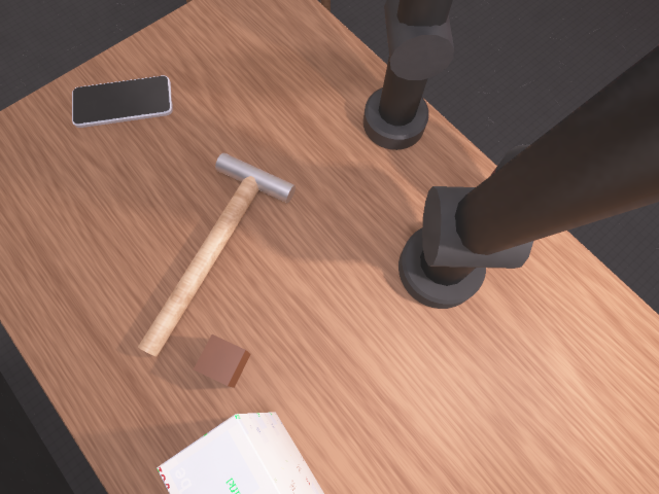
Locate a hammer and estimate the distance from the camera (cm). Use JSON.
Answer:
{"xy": [214, 243], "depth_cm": 58.3}

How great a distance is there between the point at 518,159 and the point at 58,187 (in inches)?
23.56

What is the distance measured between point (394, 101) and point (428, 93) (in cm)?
95.2

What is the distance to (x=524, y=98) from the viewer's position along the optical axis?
57.64 inches

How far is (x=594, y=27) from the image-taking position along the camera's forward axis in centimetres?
156.9

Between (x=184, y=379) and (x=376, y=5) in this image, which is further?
(x=376, y=5)

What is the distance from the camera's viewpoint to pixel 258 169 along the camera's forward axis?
624mm

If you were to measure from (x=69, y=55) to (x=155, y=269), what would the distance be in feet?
4.12

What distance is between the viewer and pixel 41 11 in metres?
1.54

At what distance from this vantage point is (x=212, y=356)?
1.700 ft

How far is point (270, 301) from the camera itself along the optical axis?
585mm

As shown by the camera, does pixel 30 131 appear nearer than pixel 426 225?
No

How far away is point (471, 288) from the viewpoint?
56.0cm

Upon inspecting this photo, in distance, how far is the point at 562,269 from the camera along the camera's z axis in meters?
0.61

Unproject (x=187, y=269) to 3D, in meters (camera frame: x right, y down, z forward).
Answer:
(-0.177, 0.028, 0.574)

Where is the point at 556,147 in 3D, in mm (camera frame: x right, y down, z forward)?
(119, -52, 241)

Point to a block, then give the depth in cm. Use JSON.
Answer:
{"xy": [222, 361], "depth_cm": 51.6}

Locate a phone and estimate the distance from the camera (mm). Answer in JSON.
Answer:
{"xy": [122, 101], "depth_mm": 671}

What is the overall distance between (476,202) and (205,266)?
13.75 inches
